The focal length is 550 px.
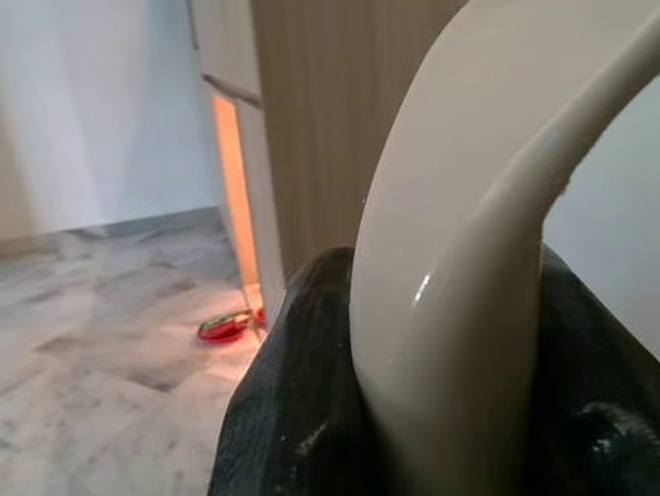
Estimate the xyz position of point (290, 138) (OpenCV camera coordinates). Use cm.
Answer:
(-6.0, -17.3, 86.9)

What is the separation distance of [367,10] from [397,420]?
86.9 centimetres

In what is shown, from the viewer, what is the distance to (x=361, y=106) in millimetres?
878

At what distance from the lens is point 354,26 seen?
33.08 inches

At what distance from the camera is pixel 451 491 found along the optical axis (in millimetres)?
60

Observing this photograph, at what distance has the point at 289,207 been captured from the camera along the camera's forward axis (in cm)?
90.7

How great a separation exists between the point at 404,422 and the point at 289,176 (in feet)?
2.770

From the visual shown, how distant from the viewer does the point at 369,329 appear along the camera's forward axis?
61mm

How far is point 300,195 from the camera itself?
2.965 feet

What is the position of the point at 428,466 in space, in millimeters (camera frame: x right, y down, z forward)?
(11, 24, 59)

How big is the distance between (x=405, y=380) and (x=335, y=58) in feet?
2.782

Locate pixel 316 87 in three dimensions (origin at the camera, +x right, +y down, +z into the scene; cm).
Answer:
(-1.9, -25.1, 85.4)

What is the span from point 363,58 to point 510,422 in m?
0.860

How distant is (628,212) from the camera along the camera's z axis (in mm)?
738

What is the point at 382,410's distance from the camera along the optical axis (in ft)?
0.196

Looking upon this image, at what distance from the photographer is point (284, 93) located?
2.778ft
